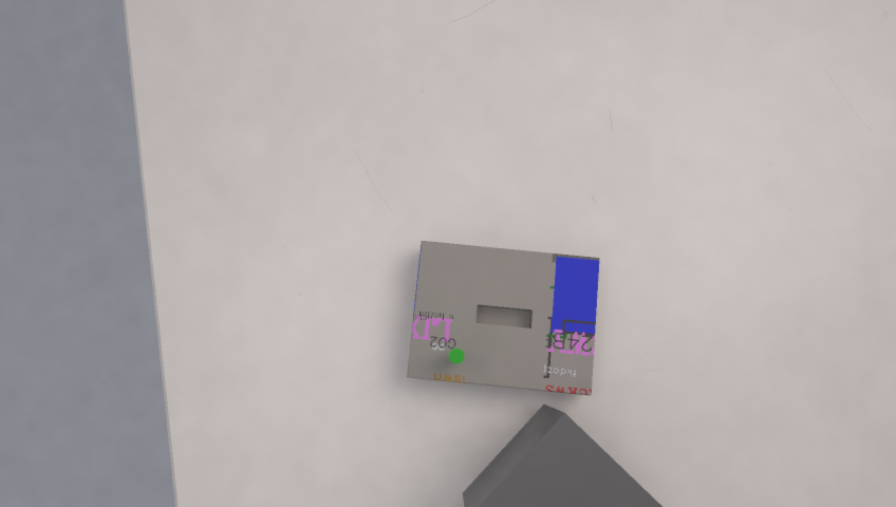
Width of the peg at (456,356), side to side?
approx. 0.006 m
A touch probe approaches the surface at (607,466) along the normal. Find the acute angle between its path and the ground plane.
approx. 90°
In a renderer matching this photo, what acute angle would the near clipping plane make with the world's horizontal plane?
approx. 9°
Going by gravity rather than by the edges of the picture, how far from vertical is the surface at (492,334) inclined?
approx. 90°
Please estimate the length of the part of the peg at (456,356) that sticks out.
approx. 0.028 m
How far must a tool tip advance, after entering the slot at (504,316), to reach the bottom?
approx. 0.007 m
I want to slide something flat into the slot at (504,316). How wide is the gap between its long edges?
approx. 0.008 m
